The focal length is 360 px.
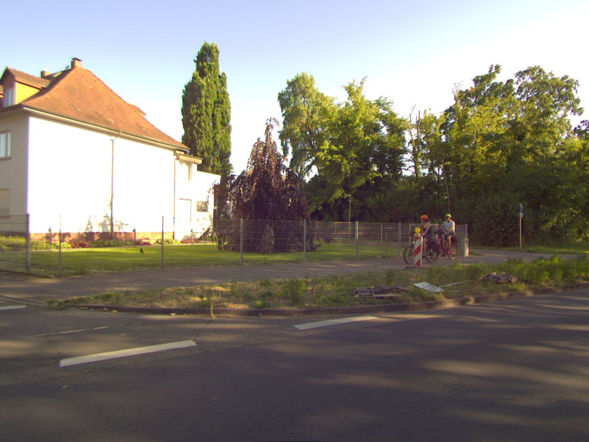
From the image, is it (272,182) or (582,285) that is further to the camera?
(272,182)

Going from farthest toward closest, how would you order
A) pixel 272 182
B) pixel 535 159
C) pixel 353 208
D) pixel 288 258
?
pixel 353 208
pixel 535 159
pixel 272 182
pixel 288 258

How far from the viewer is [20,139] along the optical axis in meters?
19.3

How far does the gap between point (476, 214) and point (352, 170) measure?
1366cm

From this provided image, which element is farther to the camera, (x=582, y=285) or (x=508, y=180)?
(x=508, y=180)

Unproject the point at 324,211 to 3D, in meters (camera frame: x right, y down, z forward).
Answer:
(3.32, -1.05, 40.60)

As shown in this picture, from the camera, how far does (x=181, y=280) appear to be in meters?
8.44

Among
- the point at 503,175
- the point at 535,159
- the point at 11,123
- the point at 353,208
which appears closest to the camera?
the point at 11,123

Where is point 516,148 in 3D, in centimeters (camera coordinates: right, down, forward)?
(1731, -540, 2814)

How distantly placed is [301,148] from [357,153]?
835 inches

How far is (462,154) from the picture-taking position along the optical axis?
3873 centimetres

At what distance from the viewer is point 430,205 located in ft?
117

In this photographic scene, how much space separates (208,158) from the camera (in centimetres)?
4272

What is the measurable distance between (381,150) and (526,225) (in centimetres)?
1800

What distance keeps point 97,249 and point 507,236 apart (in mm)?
27119

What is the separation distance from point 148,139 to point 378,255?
1884 centimetres

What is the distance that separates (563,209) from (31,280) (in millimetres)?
35556

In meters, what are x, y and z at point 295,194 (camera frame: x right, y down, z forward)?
(0.06, -1.39, 19.89)

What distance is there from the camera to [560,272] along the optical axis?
10676mm

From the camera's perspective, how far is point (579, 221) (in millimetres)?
33777

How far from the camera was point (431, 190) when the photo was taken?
1496 inches

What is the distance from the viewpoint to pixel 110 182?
904 inches

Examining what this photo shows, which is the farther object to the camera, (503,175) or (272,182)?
(503,175)
